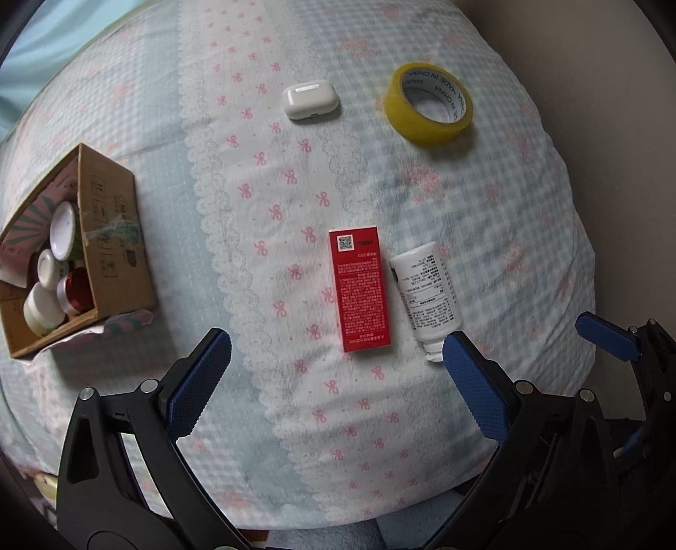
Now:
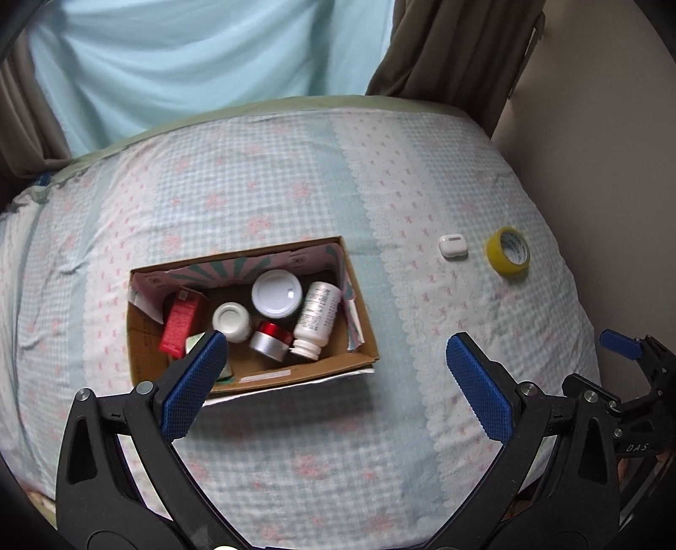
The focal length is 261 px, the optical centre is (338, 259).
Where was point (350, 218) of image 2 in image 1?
[158, 102]
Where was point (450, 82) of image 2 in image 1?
out of view
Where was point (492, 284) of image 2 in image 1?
[391, 159]
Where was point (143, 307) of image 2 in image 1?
[6, 278]
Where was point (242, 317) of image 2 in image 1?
[49, 265]
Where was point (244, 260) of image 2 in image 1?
[33, 205]
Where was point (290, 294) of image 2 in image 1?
[68, 230]
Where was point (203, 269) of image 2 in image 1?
[20, 226]
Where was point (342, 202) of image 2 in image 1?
[156, 86]
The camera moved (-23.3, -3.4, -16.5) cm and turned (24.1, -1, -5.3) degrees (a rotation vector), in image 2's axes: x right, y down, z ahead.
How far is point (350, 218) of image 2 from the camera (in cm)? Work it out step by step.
Match in image 1: (158, 102)
Lens distortion: too large to triangulate
Depth ~ 46.3 cm
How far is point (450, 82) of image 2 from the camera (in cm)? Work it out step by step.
Match in image 1: out of view, so can't triangulate
Depth ~ 66.4 cm
